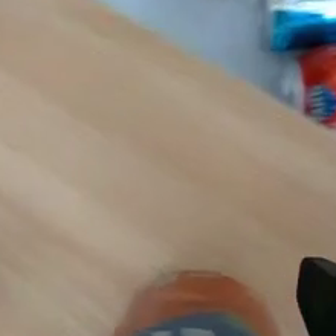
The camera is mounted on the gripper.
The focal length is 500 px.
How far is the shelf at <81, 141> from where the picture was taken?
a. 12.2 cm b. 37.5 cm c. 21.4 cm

c. 21.4 cm

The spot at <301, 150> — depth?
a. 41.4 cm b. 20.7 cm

b. 20.7 cm

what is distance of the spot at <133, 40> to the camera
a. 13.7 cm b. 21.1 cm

b. 21.1 cm

